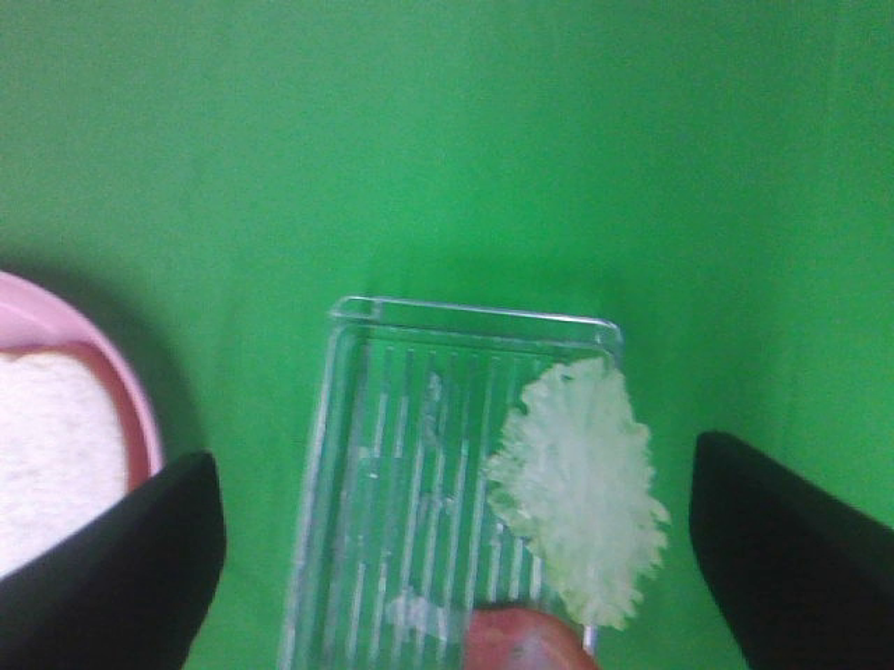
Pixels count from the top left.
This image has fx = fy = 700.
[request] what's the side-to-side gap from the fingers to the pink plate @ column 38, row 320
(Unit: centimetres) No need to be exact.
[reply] left: 18 centimetres
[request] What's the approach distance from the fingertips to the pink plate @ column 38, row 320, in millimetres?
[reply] 204 millimetres
